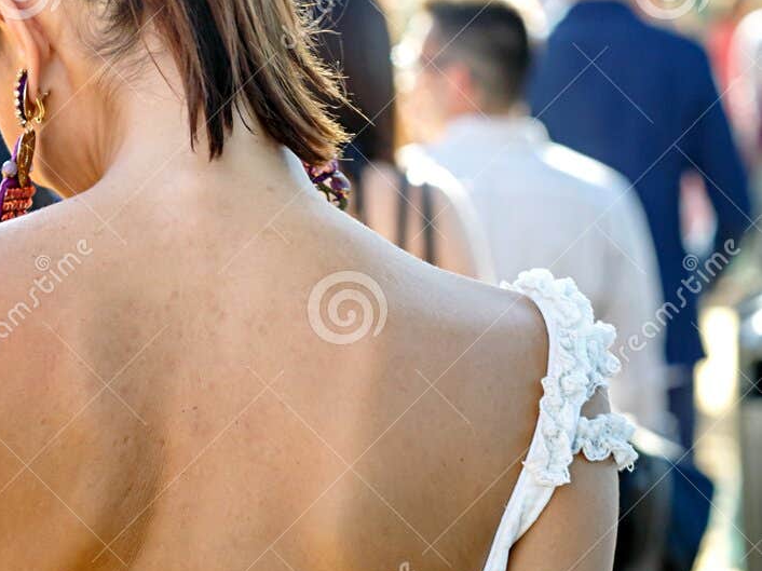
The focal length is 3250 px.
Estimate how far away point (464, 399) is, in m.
1.58
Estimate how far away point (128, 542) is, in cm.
154.7
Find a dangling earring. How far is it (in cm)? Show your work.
Location: (19, 160)
Edge pixels: (7, 220), (25, 72)
Size in the image = sqrt((25 - 7)^2 + (220 - 72)^2) = 149 px
Real size: about 7.6 cm
Distance = focal length * real size / size in the image = 3250 * 7.6 / 149 = 165.8 cm
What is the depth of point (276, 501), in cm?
155.5
